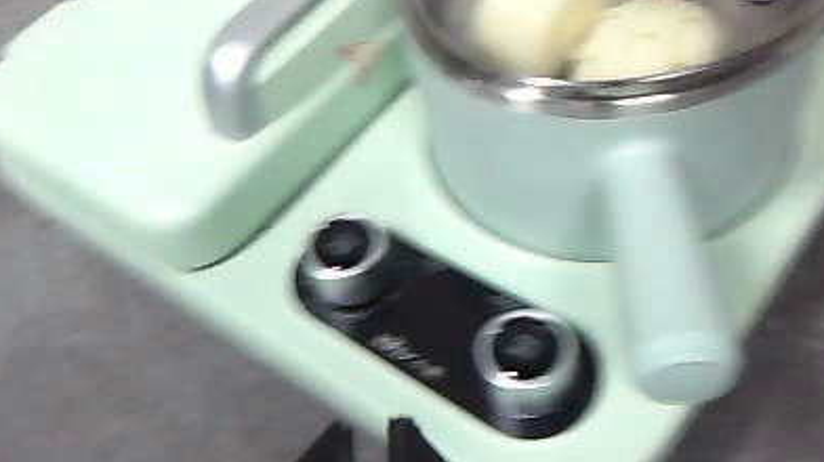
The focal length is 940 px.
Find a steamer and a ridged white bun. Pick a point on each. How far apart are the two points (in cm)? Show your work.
Steamer: at (602, 156), depth: about 31.4 cm
Ridged white bun: at (648, 40), depth: about 34.0 cm
Difference across the image: about 4.9 cm
Depth difference = 34.0 - 31.4 = 2.6 cm
Straight-line distance = sqrt(difference across the image^2 + depth difference^2) = sqrt(4.9^2 + 2.6^2) = 5.5 cm
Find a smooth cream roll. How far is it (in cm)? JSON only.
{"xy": [543, 5], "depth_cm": 35.7}
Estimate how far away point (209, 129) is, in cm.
39.6
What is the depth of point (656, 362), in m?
0.27
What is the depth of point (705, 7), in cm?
34.7
